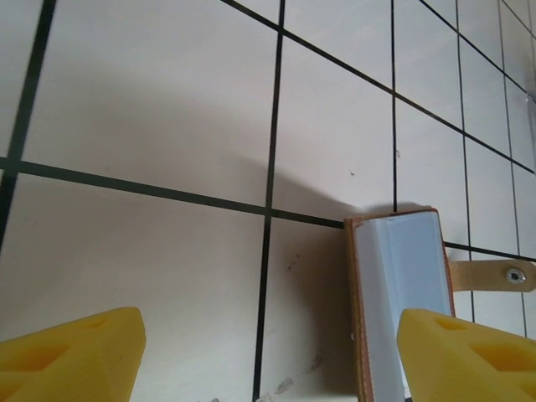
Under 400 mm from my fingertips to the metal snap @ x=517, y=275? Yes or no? Yes
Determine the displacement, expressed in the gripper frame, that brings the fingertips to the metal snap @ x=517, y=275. 163 mm to the right / 66 mm down / 104 mm forward
